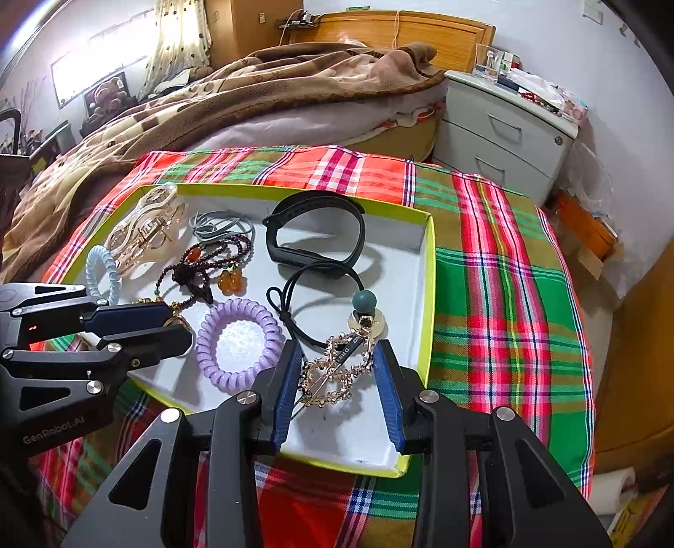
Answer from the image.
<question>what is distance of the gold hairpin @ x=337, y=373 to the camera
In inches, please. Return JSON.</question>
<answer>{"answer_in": 4.8}</answer>
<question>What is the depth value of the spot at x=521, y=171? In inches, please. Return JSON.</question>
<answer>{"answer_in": 20.4}</answer>
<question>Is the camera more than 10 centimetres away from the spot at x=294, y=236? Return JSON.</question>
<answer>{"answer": true}</answer>
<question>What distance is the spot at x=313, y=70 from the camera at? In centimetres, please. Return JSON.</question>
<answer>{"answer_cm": 72.7}</answer>
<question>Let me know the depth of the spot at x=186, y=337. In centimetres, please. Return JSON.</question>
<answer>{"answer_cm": 12.3}</answer>
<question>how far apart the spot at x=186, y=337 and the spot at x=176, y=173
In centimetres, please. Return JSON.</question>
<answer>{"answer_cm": 23.4}</answer>
